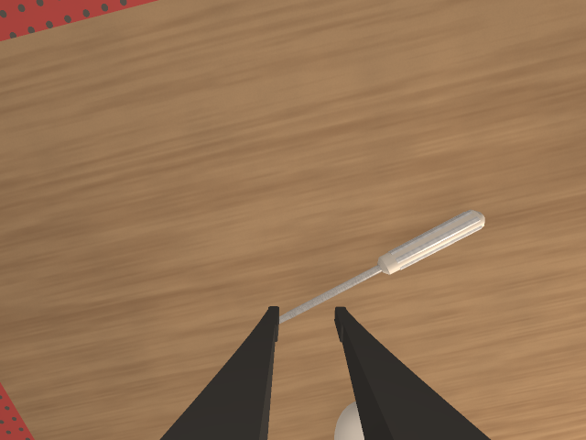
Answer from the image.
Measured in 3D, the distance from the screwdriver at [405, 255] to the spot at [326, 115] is 3.8 inches.
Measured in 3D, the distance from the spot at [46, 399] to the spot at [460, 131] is 13.6 inches.
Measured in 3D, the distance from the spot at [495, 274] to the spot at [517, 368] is 3.3 inches.
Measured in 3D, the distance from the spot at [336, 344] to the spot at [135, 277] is 5.8 inches.
